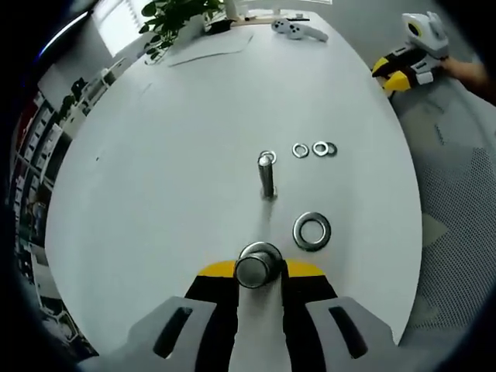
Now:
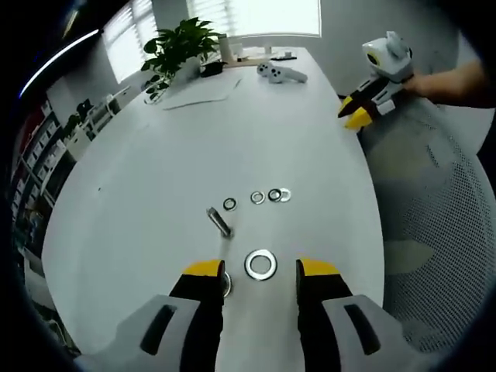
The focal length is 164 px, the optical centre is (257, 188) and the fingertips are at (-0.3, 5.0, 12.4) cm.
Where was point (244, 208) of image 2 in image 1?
[285, 162]
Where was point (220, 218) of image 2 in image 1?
[271, 172]
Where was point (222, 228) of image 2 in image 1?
[266, 185]
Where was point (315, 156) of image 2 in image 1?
[353, 112]
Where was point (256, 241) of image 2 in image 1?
[305, 202]
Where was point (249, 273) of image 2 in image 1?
[298, 242]
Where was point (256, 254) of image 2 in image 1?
[307, 217]
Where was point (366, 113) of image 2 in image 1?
[405, 78]
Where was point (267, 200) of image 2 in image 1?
[311, 154]
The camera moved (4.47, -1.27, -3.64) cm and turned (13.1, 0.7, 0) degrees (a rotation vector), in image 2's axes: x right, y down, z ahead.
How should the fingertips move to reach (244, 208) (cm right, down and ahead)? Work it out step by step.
Match in image 1: (285, 162)
Lens distortion: small
Corrected for the turn = (285, 162) rotated by (-13.1, -0.7, 0) degrees = (283, 200)
Parallax in x = 283 - 244 = 39 px
Pixels from centre = 283 - 257 = 26 px
Depth = (focal length * move right - pixels from centre * move ahead) / parallax = (164 * 4.47 - 26 * (-3.64)) / 39 = (733.08 - (-94.64)) / 39 = 827.72 / 39 = 21.2 cm
Right of the camera = (x - centre x) * depth / focal length = (244 - 257) * 21.2 / 164 = -1.7 cm
Down from the camera = (y - centre y) * depth / focal length = (208 - 188) * 21.2 / 164 = 2.6 cm
Offset = (right, down, depth) - fingertips = (-1.7, 2.6, 21.2) - (-0.3, 5.0, 12.4) = (-1.4, -2.4, 8.8) cm
Between the fingers? no
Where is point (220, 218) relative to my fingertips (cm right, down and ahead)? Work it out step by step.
Match in image 1: (271, 172)
Lens distortion: small
Corrected for the turn = (271, 172) rotated by (-13.1, -0.7, 0) degrees = (269, 210)
Parallax in x = 269 - 220 = 49 px
Pixels from centre = 269 - 257 = 12 px
Depth = (focal length * move right - pixels from centre * move ahead) / parallax = (164 * 4.47 - 12 * (-3.64)) / 49 = (733.08 - (-43.68)) / 49 = 776.76 / 49 = 15.9 cm
Right of the camera = (x - centre x) * depth / focal length = (220 - 257) * 15.9 / 164 = -3.6 cm
Down from the camera = (y - centre y) * depth / focal length = (218 - 188) * 15.9 / 164 = 2.9 cm
Offset = (right, down, depth) - fingertips = (-3.6, 2.9, 15.9) - (-0.3, 5.0, 12.4) = (-3.3, -2.1, 3.5) cm
Between the fingers? no
